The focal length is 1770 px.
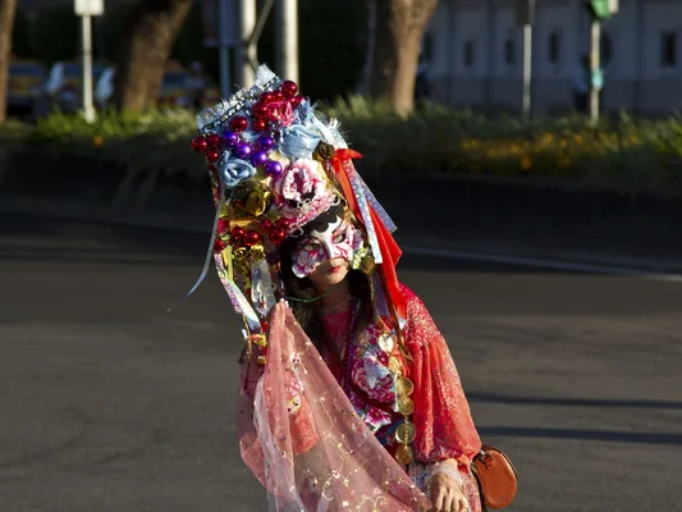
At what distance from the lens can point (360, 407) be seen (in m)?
4.23

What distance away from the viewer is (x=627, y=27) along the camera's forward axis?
51785 millimetres

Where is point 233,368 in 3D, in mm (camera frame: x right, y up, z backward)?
(-613, -638, -10080)

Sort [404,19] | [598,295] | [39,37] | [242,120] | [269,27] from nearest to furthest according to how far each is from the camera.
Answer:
[242,120] → [598,295] → [404,19] → [269,27] → [39,37]

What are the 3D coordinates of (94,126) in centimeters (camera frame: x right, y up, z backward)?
(-298, 157, -2135)

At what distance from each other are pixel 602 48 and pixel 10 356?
4451 centimetres

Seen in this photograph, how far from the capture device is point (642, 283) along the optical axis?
44.0 ft

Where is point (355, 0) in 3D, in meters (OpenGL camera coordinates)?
(0.37, 6.65, -46.09)

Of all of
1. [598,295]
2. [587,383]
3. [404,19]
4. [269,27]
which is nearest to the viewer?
[587,383]

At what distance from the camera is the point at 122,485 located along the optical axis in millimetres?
7386

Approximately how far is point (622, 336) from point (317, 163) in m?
7.32

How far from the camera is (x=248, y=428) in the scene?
420cm

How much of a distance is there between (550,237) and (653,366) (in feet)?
18.0

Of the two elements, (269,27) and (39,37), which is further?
(39,37)

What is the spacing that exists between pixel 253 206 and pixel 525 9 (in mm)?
22154

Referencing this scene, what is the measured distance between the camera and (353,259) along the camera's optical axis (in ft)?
13.6

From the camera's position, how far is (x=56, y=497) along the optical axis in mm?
7211

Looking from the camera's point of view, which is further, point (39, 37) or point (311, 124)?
point (39, 37)

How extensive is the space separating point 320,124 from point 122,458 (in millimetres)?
4045

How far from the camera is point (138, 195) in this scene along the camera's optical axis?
65.1ft

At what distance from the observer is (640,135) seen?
1621cm

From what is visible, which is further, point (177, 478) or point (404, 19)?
point (404, 19)

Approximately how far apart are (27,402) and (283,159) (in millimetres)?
5384
